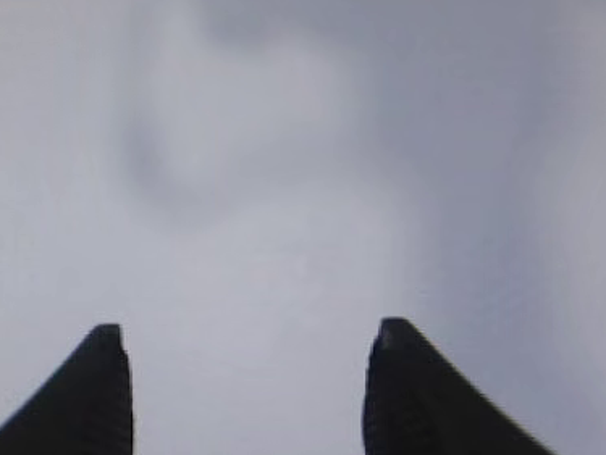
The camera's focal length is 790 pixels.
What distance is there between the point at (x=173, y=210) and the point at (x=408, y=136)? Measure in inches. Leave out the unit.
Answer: 3.5
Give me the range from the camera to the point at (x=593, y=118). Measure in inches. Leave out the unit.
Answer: 11.0
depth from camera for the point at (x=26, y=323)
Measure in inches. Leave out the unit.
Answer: 11.7
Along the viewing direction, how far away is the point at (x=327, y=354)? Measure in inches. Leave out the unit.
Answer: 11.8
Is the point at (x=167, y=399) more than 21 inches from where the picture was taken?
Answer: no
